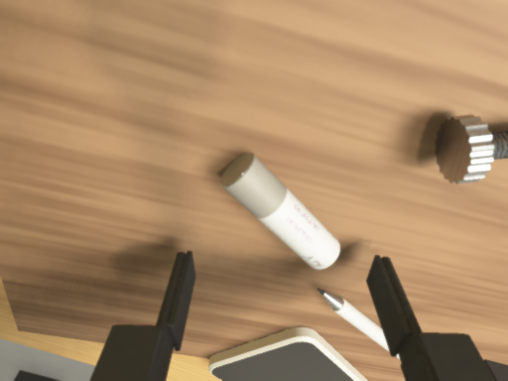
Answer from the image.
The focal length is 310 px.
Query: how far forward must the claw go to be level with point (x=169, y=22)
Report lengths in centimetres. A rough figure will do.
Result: 1 cm
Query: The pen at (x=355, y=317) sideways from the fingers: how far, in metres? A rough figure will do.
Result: 0.04 m right
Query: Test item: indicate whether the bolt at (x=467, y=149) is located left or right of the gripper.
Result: Right
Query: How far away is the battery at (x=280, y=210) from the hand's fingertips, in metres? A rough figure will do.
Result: 0.03 m
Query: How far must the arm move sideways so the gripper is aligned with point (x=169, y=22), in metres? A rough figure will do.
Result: 0.03 m left
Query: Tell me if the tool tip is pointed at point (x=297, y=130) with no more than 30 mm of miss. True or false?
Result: False
